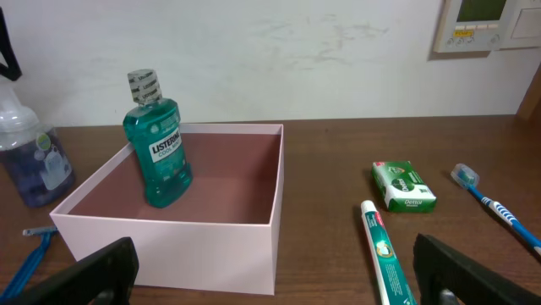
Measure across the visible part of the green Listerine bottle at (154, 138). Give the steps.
Real size ≈ 17.7 cm
Endpoints: (140, 69), (169, 204)
Size in the image = √((169 - 140)² + (204 - 69)²) = 138 px
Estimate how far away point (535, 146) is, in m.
0.496
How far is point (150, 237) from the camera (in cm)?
22.9
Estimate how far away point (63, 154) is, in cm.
41.5
